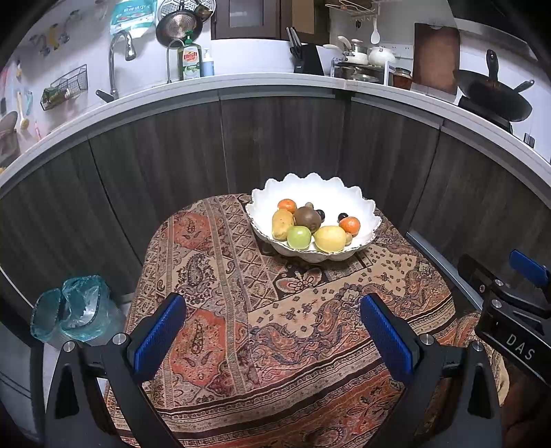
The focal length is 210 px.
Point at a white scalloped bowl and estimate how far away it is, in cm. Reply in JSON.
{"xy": [330, 195], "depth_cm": 52.6}
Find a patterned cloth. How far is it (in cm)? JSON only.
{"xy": [272, 359], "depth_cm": 25.9}
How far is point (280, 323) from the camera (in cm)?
30.6
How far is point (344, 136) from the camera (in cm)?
70.1
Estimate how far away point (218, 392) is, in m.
0.22
